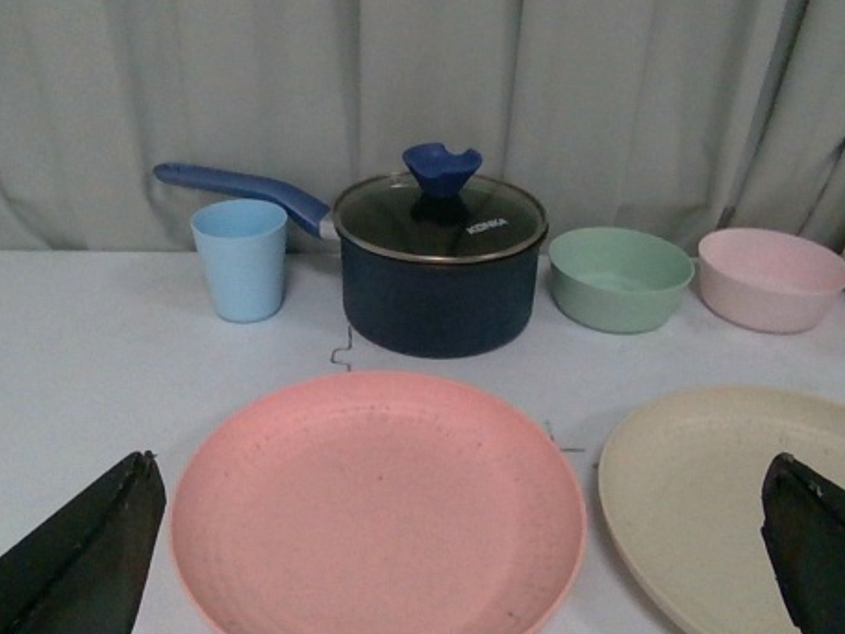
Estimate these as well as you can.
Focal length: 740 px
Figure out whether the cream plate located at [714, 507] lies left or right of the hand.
Right
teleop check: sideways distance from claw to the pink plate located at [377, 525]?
10 millimeters left
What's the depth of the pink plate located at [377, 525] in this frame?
432 millimeters
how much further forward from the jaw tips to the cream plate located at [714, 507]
234 millimeters
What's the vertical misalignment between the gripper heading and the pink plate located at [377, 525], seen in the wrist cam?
259 millimeters down
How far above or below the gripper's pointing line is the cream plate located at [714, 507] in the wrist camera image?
248 millimeters down
